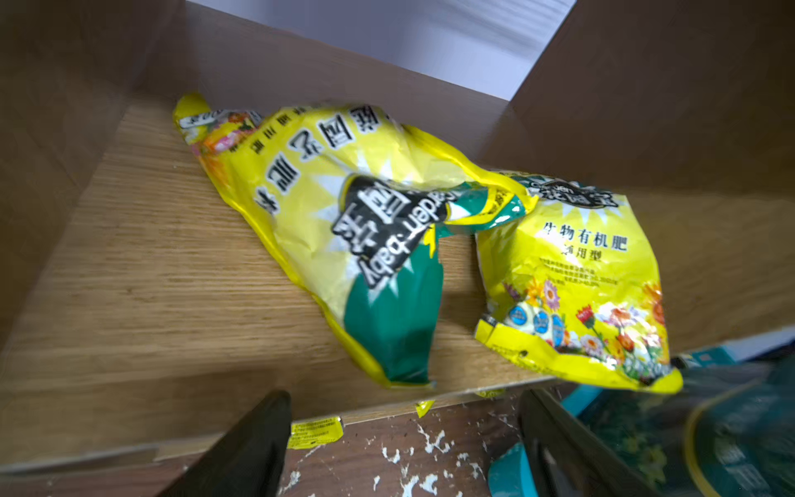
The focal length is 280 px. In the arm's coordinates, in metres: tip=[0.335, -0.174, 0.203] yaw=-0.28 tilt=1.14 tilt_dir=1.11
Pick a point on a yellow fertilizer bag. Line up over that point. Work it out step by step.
Yellow fertilizer bag: at (575, 318)
Going straight down, the gripper lands at: (325, 438)
Offset right in the image ≈ 0.086 m
Offset up in the image ≈ 0.036 m
Image right, in the arm's axes = (cos(yaw), sin(yaw)) = (cos(-0.28), sin(-0.28)) = (0.961, -0.276)
Image up, in the arm's axes = (-sin(yaw), cos(yaw)) = (0.276, 0.961)
Move = offset right * image right + offset up * image up = 0.086 * (0.961, -0.276) + 0.036 * (0.276, 0.961) = (0.093, 0.011) m
New position = tip + move = (0.335, -0.174) + (0.093, 0.011) = (0.428, -0.163) m
Distance to move = sqrt(0.093^2 + 0.011^2) = 0.094 m
Lined up before the move (within 0.02 m)? 0.094 >= 0.02, so no
